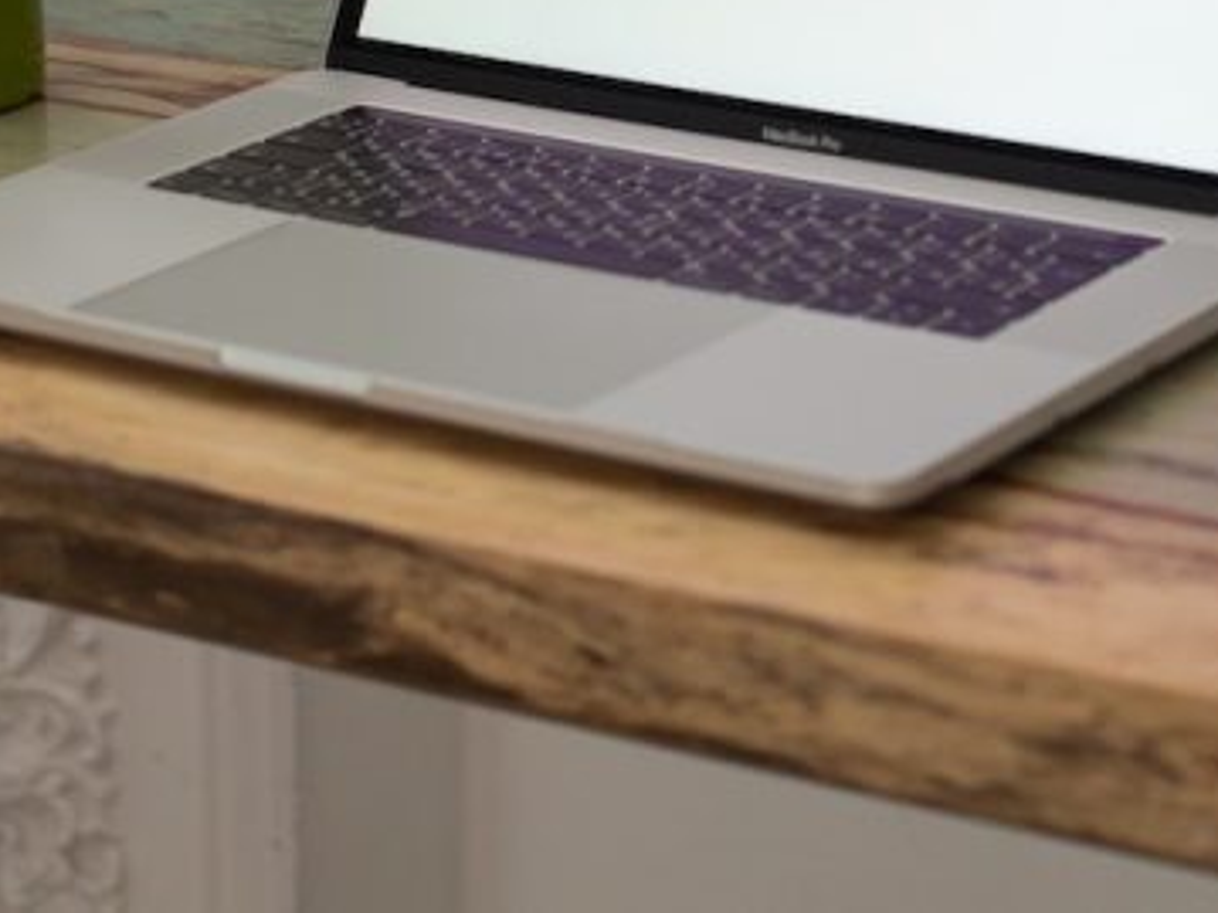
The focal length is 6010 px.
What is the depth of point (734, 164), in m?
1.544
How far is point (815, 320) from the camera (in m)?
1.416
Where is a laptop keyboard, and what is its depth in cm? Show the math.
Pixel: (670, 222)
Opposite edges: (167, 174), (1148, 249)
Size in pixels = √((1148 - 167)² + (249 - 174)²) = 984 px
Physical size ≈ 24.4 cm
Depth = focal length × physical size / size in pixels = 6010 × 24.4 / 984 = 149.0 cm
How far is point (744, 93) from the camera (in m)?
1.565
